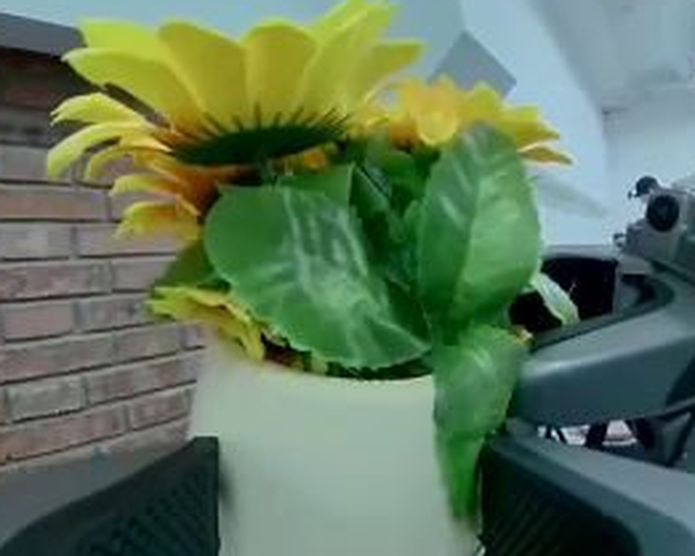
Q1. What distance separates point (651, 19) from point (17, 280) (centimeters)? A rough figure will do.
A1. It comes to 461 centimeters.

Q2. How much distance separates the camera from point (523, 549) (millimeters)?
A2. Its depth is about 71 millimeters.

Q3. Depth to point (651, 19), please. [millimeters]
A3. I'd say 2734 millimeters.

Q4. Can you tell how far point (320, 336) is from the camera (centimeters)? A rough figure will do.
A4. Approximately 8 centimeters.

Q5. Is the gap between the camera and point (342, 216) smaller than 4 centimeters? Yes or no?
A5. No

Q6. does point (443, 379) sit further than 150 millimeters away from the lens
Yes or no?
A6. No

